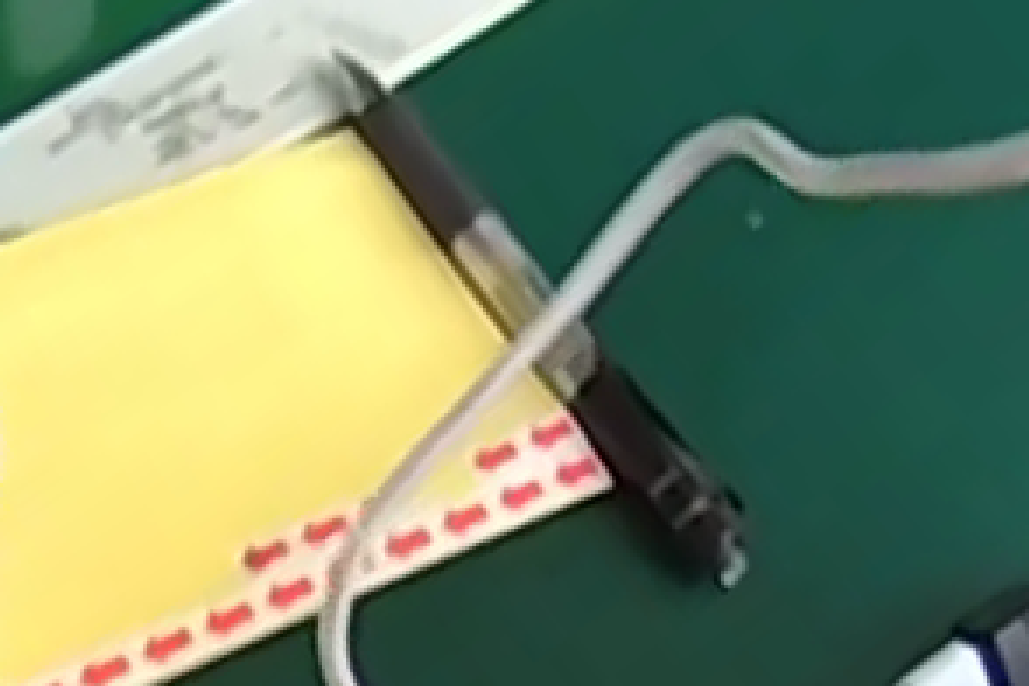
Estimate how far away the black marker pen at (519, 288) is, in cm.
43.0
